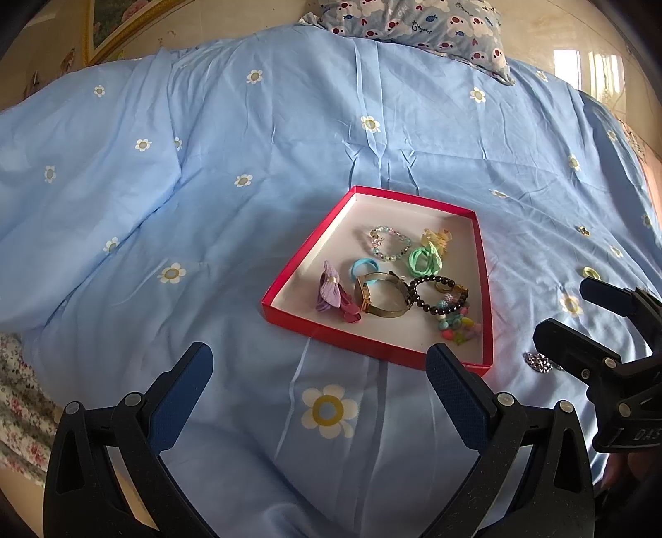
i need the depth for the spot at pixel (312,103)
(in cm) Return JSON. -> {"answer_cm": 50.4}
distance from camera to the spot at pixel (410,232) in cm? Return JSON. -> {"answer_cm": 34.7}
What distance separates the spot at pixel (254,197) from the camera in cm? Return JSON. -> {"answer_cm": 50.5}
How much further from the lens than the spot at pixel (363,390) is the spot at pixel (164,230) in cm? Return JSON. -> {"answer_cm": 28.1}
What's the camera's distance to the spot at pixel (201,438) in cm? Return JSON. -> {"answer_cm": 18.1}
What distance separates the spot at pixel (164,230) from the spot at pixel (254,197) in cm? Return JSON. -> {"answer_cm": 20.8}
How far apart are the spot at pixel (305,150) and the spot at pixel (410,232) in real space, point to point in cm? Return JSON. -> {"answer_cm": 33.8}
Distance of the spot at pixel (305,150) from the lens in cm? Return JSON. -> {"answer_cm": 54.1}
